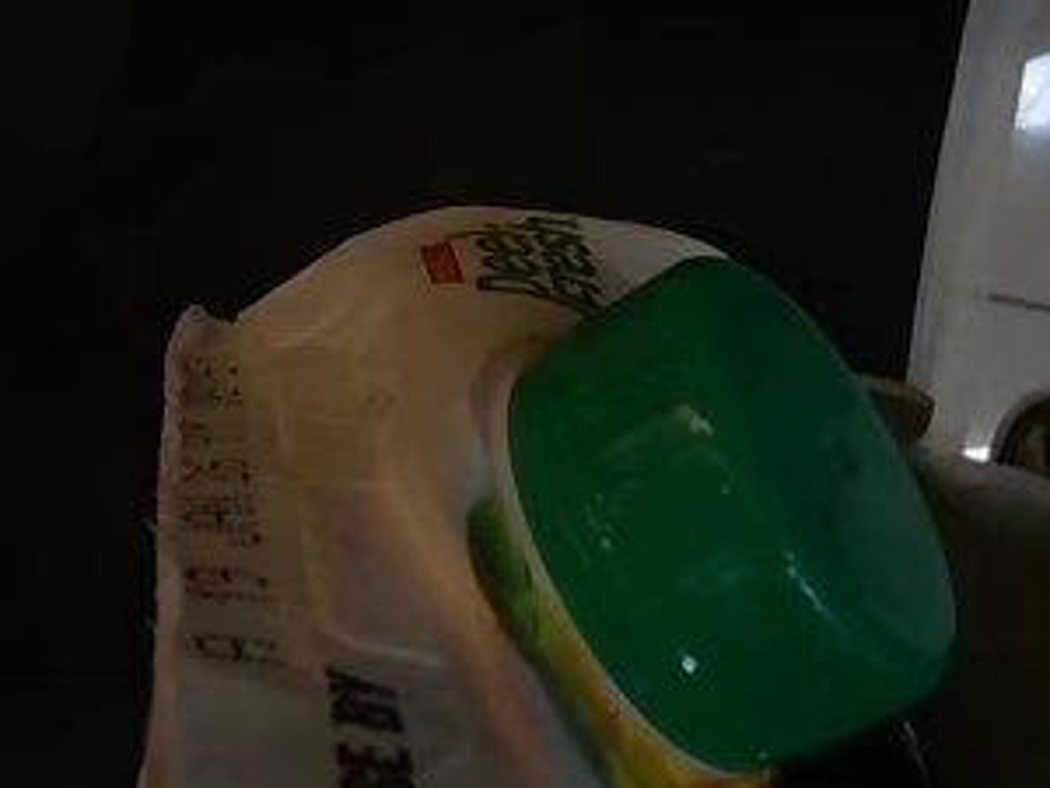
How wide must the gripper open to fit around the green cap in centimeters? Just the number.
1.9
